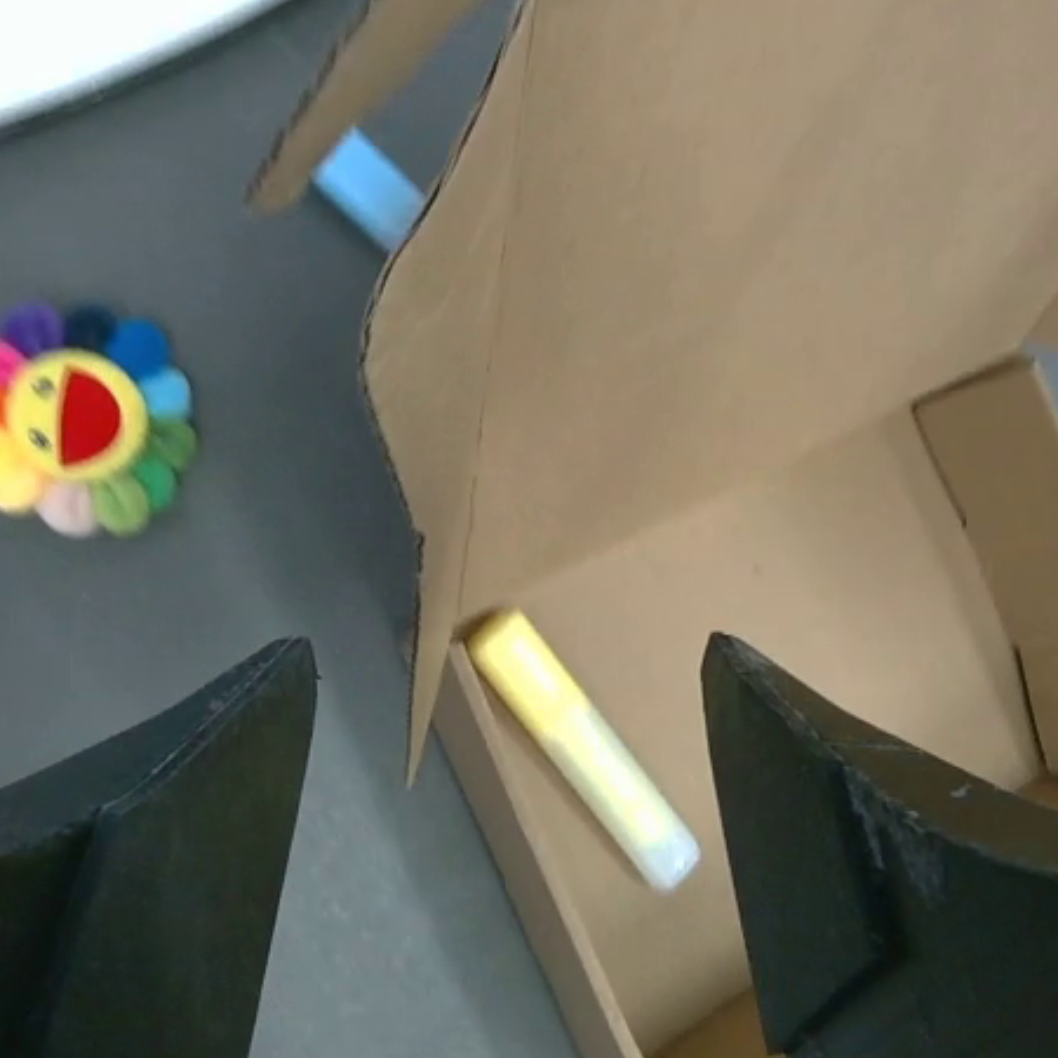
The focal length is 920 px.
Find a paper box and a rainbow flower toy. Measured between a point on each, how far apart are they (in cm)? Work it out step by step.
Paper box: at (708, 306), depth ≈ 20.0 cm
Rainbow flower toy: at (67, 412), depth ≈ 27.3 cm
Offset across the image ≈ 17.5 cm
Depth offset = 27.3 − 20.0 = 7.3 cm
Straight-line distance = √(offset across the image² + depth offset²) = √(17.5² + 7.3²) = 19.0 cm
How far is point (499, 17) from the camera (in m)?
0.36
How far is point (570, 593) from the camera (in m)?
0.34
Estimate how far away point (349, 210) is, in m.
0.32
